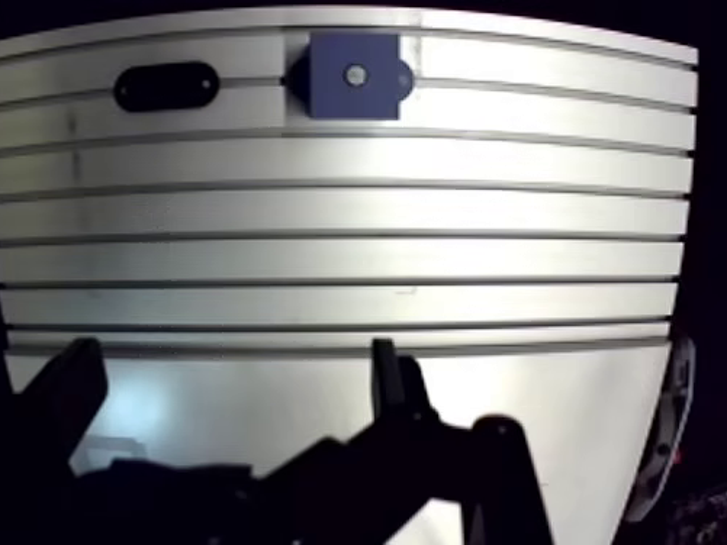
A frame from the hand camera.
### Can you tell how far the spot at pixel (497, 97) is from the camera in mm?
518

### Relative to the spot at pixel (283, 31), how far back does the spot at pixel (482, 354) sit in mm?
98

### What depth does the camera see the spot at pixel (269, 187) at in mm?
532

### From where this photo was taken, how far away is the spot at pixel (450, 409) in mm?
603

